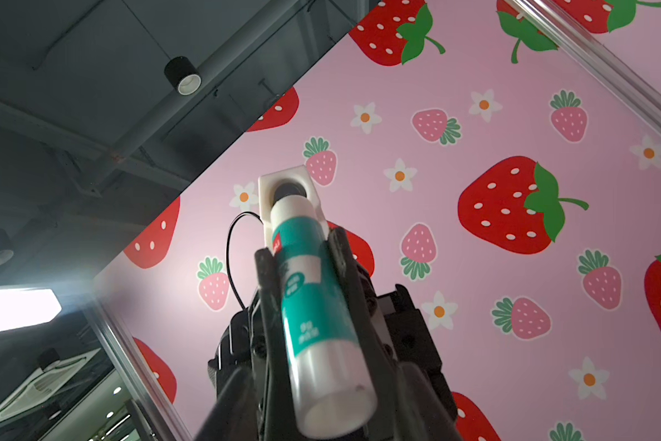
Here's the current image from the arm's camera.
**Question:** Operator here: in the gripper camera, should I jog up or down to aim at the label?
**Answer:** up

**Question:** camera to the label distance pls
**Answer:** 0.099 meters

